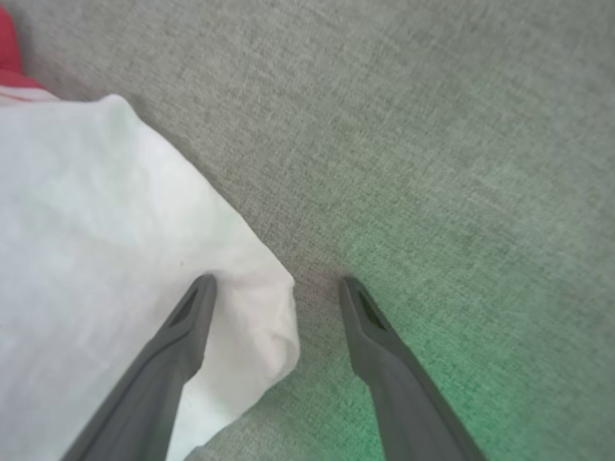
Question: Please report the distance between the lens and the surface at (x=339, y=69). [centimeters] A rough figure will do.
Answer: Depth: 9 centimeters.

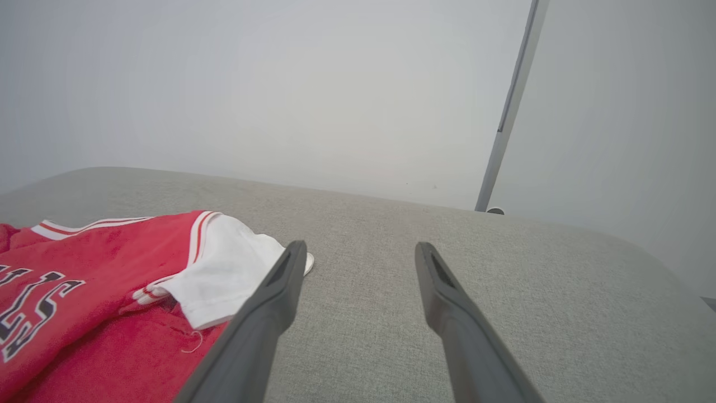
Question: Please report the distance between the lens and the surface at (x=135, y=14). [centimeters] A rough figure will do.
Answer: Depth: 59 centimeters.

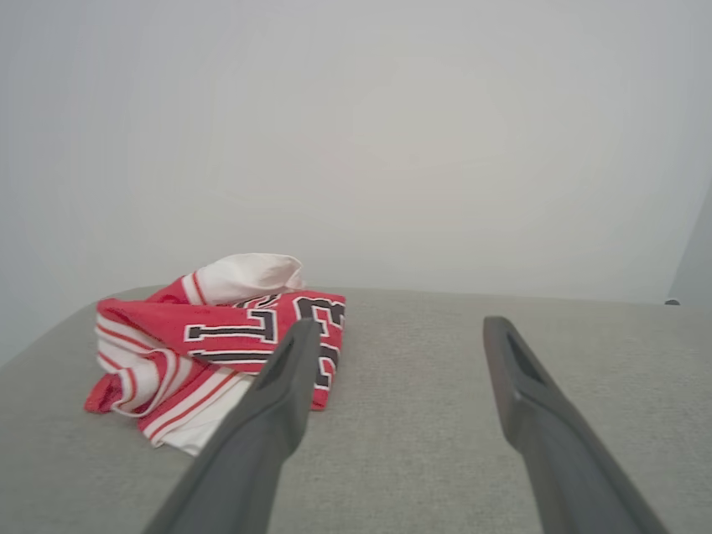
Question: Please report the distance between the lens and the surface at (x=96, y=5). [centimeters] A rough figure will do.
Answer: Depth: 63 centimeters.

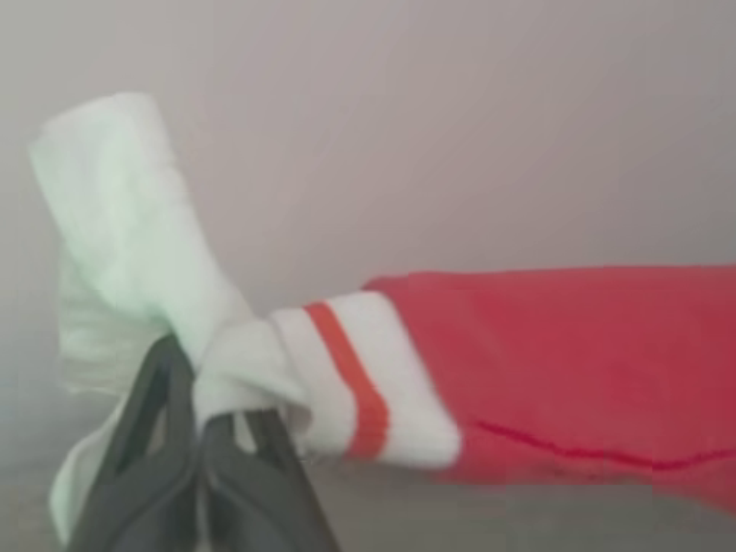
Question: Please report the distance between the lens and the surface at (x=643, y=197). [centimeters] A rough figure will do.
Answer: Depth: 50 centimeters.

